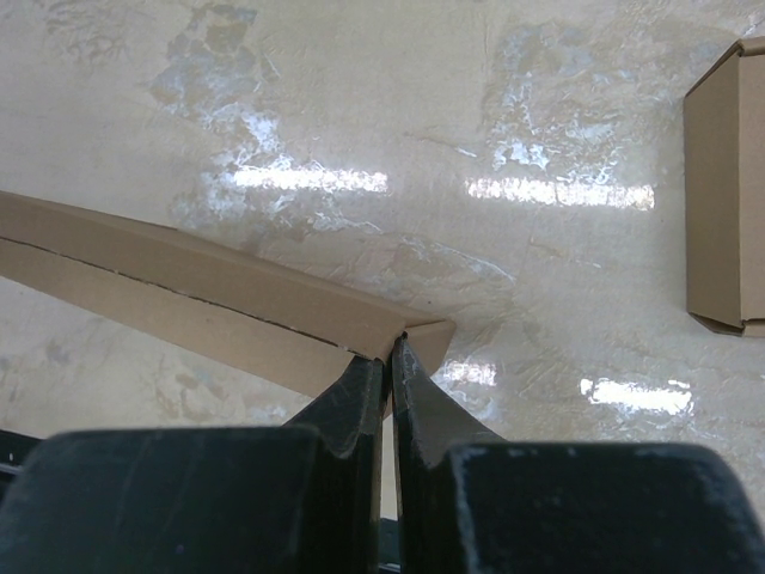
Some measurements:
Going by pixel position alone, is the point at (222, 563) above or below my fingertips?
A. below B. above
A. below
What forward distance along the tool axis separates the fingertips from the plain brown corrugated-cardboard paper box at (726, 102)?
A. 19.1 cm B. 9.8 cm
B. 9.8 cm
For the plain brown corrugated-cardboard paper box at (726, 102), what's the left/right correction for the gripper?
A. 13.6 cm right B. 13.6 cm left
A. 13.6 cm right
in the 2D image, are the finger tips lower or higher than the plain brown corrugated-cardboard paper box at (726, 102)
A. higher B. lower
B. lower
